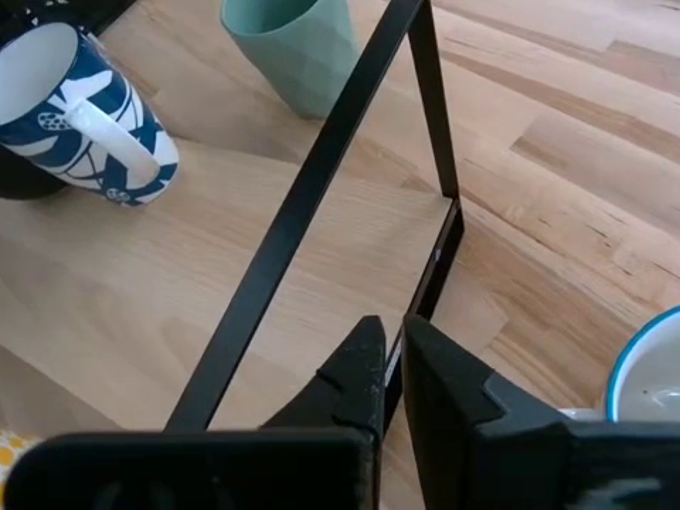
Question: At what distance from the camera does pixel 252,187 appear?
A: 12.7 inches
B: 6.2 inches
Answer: A

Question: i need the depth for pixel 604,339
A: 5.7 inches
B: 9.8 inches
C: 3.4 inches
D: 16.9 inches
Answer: B

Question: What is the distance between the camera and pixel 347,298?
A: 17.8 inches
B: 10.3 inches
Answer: B

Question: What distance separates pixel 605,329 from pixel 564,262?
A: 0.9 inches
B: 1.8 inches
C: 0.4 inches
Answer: B

